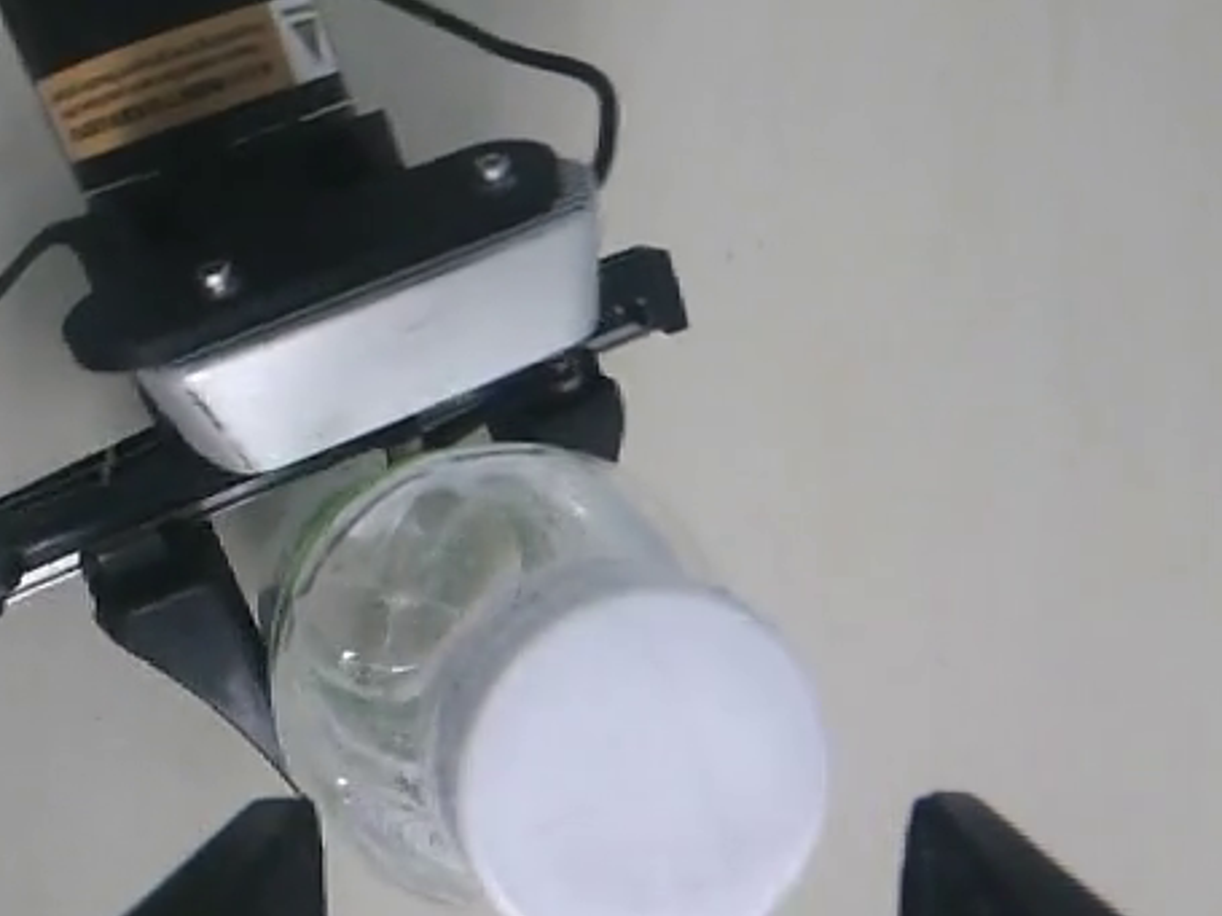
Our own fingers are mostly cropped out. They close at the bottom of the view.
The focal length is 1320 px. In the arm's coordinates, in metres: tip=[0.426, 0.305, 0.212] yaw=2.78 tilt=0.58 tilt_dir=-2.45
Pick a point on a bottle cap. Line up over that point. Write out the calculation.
Bottle cap: at (635, 777)
Going straight down, the gripper lands at: (591, 889)
Error right in the image: about 0.004 m
Error up in the image: about 0.011 m
Image right, in the arm's axes = (cos(yaw), sin(yaw)) = (cos(2.78), sin(2.78)) = (-0.935, 0.354)
Image up, in the arm's axes = (-sin(yaw), cos(yaw)) = (-0.354, -0.935)
Move = error right * image right + error up * image up = 0.004 * (-0.935, 0.354) + 0.011 * (-0.354, -0.935) = (-0.008, -0.009) m
Target = tip + move = (0.426, 0.305) + (-0.008, -0.009) = (0.418, 0.296) m
Length of the move = sqrt((-0.008)^2 + (-0.009)^2) = 0.012 m
Already lined up (within 0.02 m)? 0.012 < 0.02, so yes
